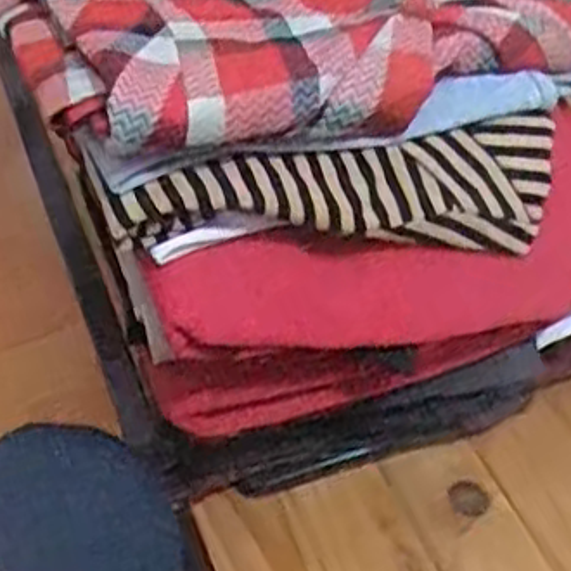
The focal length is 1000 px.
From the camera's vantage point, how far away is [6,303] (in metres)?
1.174

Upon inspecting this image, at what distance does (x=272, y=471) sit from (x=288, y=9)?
0.236 metres

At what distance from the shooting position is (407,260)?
0.417 meters

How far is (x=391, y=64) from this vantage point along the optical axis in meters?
0.405

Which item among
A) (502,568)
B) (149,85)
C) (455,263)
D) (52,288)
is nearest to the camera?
(149,85)

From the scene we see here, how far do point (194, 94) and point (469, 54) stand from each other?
126mm

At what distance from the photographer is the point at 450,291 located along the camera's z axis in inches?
16.50

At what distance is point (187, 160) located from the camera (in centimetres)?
39.0

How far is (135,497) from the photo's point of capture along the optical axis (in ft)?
1.731

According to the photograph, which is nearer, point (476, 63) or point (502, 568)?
point (476, 63)

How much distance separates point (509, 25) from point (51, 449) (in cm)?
29.9

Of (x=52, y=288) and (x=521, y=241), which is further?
(x=52, y=288)

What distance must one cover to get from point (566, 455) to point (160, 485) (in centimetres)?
21.6

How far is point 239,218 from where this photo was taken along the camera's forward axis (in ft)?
1.318

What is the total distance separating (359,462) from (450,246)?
6.50 inches

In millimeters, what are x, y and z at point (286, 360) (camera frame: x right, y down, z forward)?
(0, 32, 436)

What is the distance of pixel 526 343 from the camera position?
1.603 ft

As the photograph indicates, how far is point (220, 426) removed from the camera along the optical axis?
0.460 meters

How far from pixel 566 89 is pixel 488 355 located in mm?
129

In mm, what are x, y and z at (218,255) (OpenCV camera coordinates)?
(-27, -12, 404)

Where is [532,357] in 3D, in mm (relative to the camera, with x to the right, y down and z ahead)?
(120, 35, 494)

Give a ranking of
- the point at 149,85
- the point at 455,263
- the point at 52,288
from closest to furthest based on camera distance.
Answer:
1. the point at 149,85
2. the point at 455,263
3. the point at 52,288

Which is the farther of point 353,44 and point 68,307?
point 68,307
